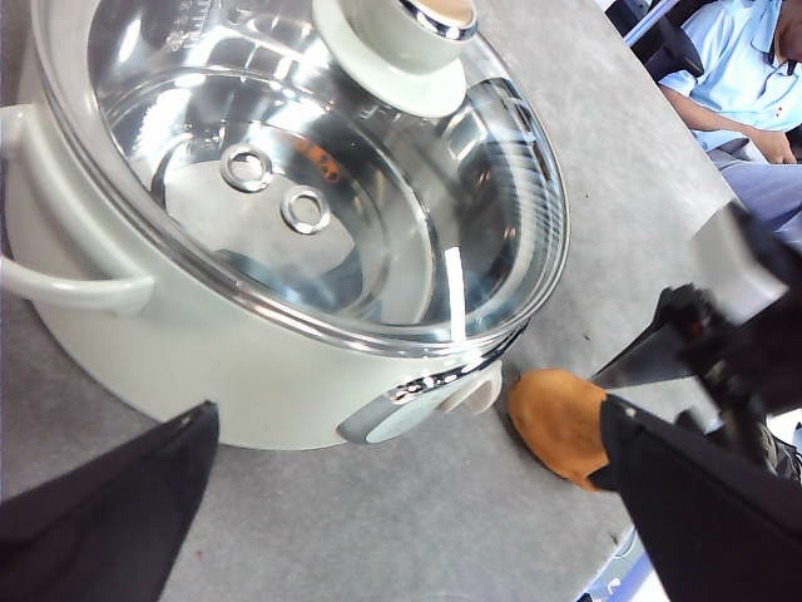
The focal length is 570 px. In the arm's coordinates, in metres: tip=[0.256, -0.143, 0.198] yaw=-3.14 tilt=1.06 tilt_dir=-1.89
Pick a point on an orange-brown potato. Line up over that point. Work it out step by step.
Orange-brown potato: at (557, 425)
Spot straight below the gripper: (205, 579)
Gap right in the image ≈ 0.193 m
Gap up in the image ≈ 0.100 m
Image right, in the arm's axes = (cos(yaw), sin(yaw)) = (cos(-3.14), sin(-3.14)) = (-1.000, -0.002)
Image up, in the arm's axes = (-sin(yaw), cos(yaw)) = (0.002, -1.000)
Move = gap right × image right + gap up × image up = 0.193 × (-1.000, -0.002) + 0.100 × (0.002, -1.000) = (-0.193, -0.100) m
New position = tip + move = (0.256, -0.143) + (-0.193, -0.100) = (0.063, -0.243) m
Distance to move = √((-0.193)² + (-0.100)²) = 0.217 m
Already lined up (within 0.02 m)? 0.217 ≥ 0.02, so no
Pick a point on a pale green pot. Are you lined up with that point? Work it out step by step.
Pale green pot: at (189, 364)
Spot straight below the gripper: (205, 579)
Gap right in the image ≈ -0.039 m
Gap up in the image ≈ 0.055 m
Image right, in the arm's axes = (cos(yaw), sin(yaw)) = (cos(-3.14), sin(-3.14)) = (-1.000, -0.002)
Image up, in the arm's axes = (-sin(yaw), cos(yaw)) = (0.002, -1.000)
Move = gap right × image right + gap up × image up = -0.039 × (-1.000, -0.002) + 0.055 × (0.002, -1.000) = (0.039, -0.055) m
New position = tip + move = (0.256, -0.143) + (0.039, -0.055) = (0.295, -0.198) m
Distance to move = √(0.039² + (-0.055)²) = 0.067 m
Lined up (within 0.02 m)? 0.067 ≥ 0.02, so no
